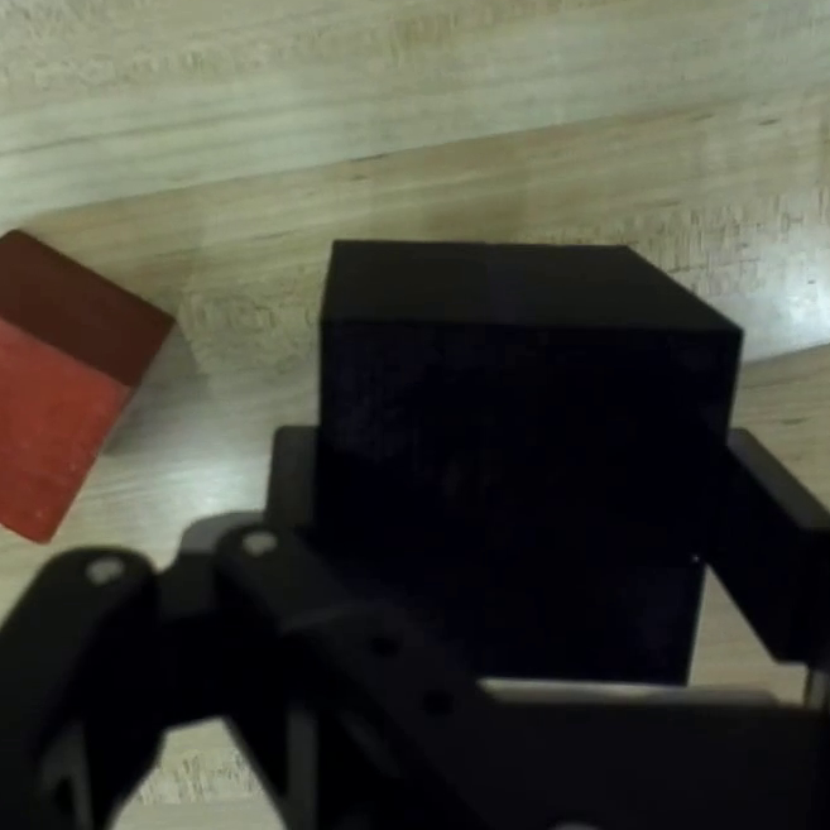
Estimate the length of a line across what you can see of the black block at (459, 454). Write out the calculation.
Real span ≈ 5.9 cm
Edges: (318, 446), (692, 469)
Span in the image = √((692 − 318)² + (469 − 446)²) = 375 px
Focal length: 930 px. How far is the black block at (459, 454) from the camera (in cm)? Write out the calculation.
Depth = focal length × real span / span in the image = 930 × 5.9 / 375 = 14.6 cm
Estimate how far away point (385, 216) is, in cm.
24.4
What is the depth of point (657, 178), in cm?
23.7
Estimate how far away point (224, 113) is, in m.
0.24
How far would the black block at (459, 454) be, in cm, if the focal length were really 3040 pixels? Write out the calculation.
Depth = focal length × real span / span in the image = 3040 × 5.9 / 375 = 47.8 cm
